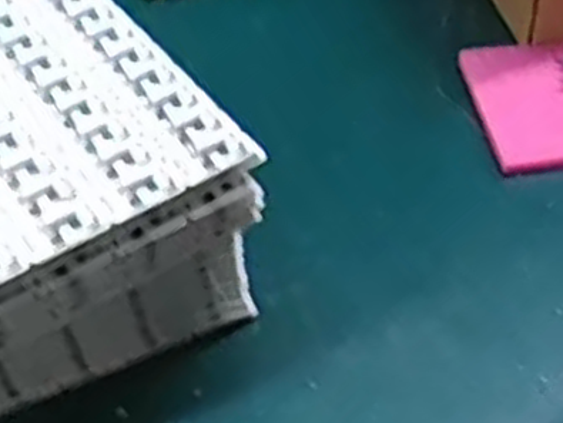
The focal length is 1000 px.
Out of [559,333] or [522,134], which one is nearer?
[559,333]

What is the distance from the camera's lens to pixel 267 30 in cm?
69.6

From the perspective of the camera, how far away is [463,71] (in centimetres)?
66.0

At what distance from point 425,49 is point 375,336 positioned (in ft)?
0.838

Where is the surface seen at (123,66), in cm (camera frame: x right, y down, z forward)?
(-7.2, -6.7, 48.4)

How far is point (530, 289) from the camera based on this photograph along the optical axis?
547 mm

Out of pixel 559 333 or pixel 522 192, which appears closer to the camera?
pixel 559 333

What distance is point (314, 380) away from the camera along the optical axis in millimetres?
516

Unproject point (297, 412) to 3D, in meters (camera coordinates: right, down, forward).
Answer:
(0.008, 0.101, 0.502)

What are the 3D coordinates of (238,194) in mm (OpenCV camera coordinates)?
(-19, -7, 453)

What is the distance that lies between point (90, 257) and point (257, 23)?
1.033ft

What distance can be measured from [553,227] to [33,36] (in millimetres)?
298

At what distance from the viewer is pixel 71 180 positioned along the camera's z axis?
1.429ft

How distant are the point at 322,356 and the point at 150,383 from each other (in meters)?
0.090

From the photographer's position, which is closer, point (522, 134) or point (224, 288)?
point (224, 288)

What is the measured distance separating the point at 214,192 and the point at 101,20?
0.382ft

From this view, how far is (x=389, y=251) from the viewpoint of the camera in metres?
0.571

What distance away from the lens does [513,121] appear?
0.626 m

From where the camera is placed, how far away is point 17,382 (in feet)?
1.661

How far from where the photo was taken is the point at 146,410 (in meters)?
0.508

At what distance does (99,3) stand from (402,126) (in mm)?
212
